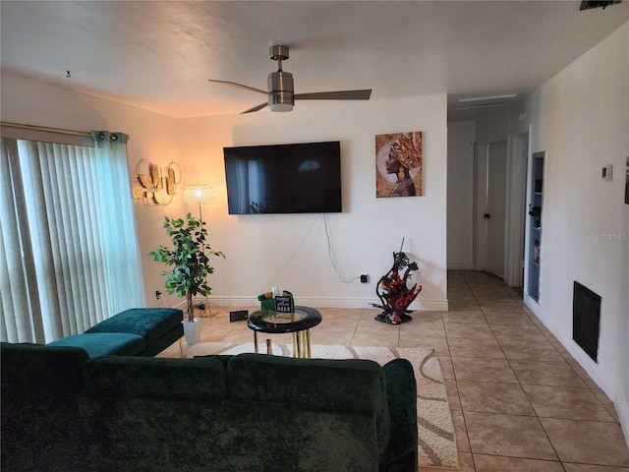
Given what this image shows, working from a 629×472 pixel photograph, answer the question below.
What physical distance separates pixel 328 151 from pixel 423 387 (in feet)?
9.14

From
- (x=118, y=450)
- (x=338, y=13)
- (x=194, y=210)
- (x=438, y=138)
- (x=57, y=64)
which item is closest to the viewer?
(x=118, y=450)

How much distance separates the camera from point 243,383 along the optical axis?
1438 millimetres

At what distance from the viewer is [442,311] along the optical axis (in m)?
4.44

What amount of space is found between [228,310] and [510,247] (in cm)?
404

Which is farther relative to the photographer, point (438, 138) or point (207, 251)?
point (207, 251)

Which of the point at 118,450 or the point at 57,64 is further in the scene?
the point at 57,64

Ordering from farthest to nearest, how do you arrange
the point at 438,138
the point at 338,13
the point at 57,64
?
the point at 438,138 > the point at 57,64 > the point at 338,13

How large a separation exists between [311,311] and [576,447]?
1855mm

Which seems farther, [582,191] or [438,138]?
[438,138]

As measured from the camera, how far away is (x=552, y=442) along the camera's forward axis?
2.17 m

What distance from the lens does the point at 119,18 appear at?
1.97m

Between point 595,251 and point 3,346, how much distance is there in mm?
3699

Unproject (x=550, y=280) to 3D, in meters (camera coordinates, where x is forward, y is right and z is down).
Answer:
(3.76, 2.38, 0.45)

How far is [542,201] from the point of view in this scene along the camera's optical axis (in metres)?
4.04

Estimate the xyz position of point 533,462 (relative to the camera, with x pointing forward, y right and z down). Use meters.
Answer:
(2.03, 1.18, 1.23)

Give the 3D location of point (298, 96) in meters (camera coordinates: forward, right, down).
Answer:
(2.55, -0.11, -0.95)

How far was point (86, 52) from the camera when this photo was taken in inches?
96.3

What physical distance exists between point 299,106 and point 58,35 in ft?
8.57

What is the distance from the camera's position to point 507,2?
1995 millimetres

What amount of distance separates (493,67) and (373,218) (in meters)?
2.00

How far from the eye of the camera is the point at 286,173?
4586 mm

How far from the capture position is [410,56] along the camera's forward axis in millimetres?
2801
